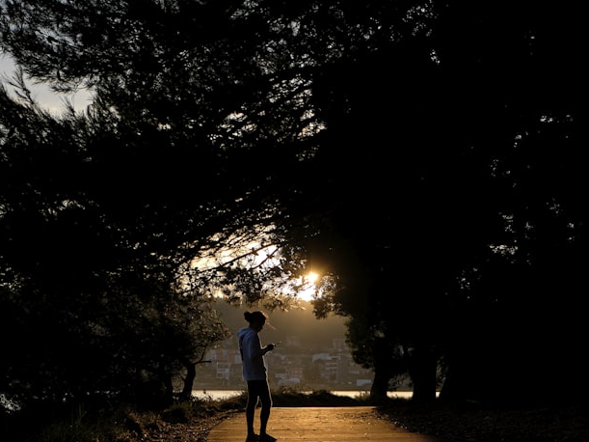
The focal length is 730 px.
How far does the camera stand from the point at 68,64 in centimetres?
889

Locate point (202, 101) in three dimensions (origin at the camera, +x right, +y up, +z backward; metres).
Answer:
(-1.04, 1.35, -8.24)

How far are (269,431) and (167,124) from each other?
4442 millimetres

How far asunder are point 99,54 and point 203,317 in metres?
18.3

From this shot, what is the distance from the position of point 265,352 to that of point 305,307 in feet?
55.1

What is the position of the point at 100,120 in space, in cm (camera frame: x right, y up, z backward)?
(-234, 122, -875)

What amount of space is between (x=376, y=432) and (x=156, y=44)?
591cm

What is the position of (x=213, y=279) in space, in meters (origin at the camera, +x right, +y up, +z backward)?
(-1.36, -0.98, -12.12)

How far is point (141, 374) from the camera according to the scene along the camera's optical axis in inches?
1058

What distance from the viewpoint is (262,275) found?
13810 millimetres

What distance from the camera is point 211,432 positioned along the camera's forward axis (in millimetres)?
10265

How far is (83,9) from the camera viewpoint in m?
8.50

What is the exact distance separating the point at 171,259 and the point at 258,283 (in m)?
4.56

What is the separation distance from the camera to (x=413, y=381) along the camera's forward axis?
26.5 meters

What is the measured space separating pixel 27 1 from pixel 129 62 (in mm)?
1491

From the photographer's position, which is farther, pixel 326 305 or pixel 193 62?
pixel 326 305

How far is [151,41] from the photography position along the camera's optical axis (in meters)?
8.09

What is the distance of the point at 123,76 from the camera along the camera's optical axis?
8531mm

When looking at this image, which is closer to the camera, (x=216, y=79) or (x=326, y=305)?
(x=216, y=79)

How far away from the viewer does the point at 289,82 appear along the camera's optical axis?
28.6ft
